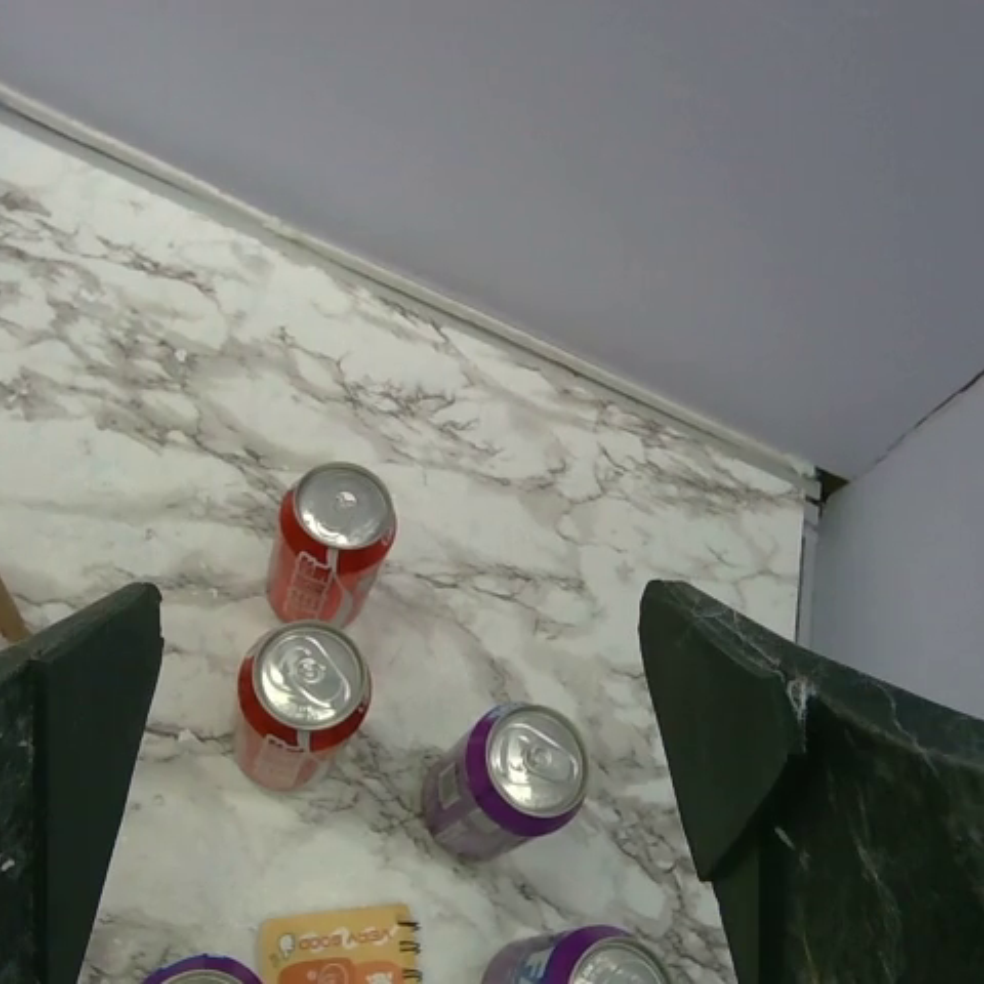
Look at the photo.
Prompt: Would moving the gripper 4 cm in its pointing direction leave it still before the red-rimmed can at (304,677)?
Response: yes

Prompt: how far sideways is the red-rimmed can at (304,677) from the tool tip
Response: 5.5 cm to the left

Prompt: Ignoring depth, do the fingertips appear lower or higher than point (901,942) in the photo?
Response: higher

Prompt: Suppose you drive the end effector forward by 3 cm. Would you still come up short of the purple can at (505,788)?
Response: yes

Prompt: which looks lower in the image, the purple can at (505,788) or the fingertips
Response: the purple can at (505,788)

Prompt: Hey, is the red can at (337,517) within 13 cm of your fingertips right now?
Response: no

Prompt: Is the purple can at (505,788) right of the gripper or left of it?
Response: right

